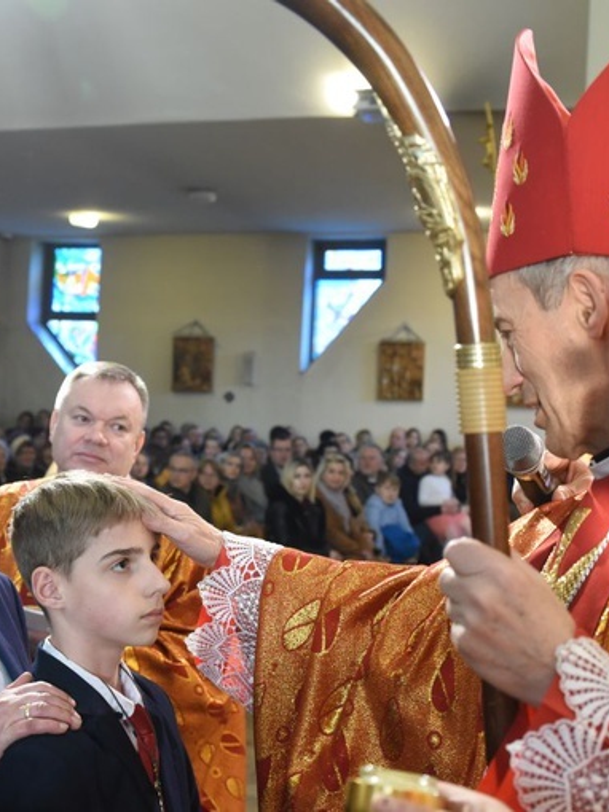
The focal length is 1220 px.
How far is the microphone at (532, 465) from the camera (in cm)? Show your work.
Opposite edges: (517, 425), (538, 506)
Real size parallel to the image plane ~ 14.1 cm
Apparent size = sqrt((538 - 517)**2 + (506 - 425)**2) = 84 px
Depth = focal length * real size / apparent size = 1220 * 14.1 / 84 = 204.8 cm
